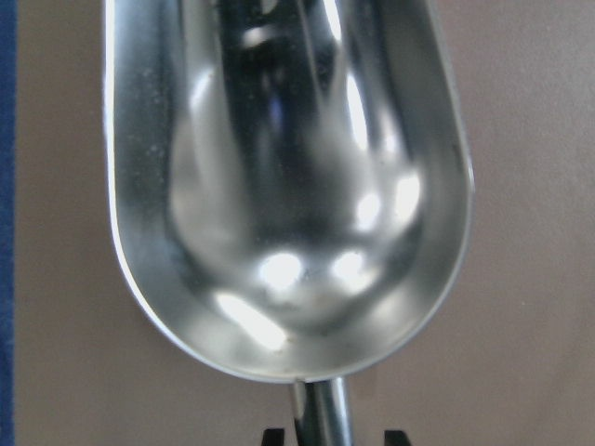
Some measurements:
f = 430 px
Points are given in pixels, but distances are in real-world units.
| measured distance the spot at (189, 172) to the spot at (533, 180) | 0.128 m |
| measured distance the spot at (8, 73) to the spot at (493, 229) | 0.183 m |
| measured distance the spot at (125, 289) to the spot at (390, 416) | 0.121 m |
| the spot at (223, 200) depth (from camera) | 0.145 m |
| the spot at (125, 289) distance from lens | 0.163 m |
